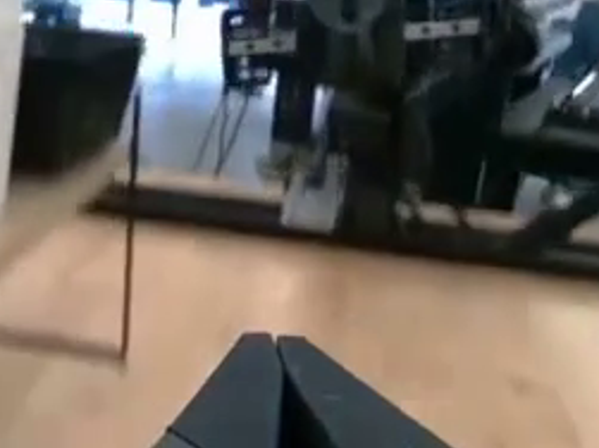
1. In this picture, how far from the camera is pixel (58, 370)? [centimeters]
47.1
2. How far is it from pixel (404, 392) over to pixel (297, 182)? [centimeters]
31.7
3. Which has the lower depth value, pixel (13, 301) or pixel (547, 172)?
pixel (13, 301)
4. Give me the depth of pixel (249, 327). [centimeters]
56.1
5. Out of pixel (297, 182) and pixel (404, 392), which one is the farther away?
pixel (297, 182)
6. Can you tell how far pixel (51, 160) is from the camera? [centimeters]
35.6
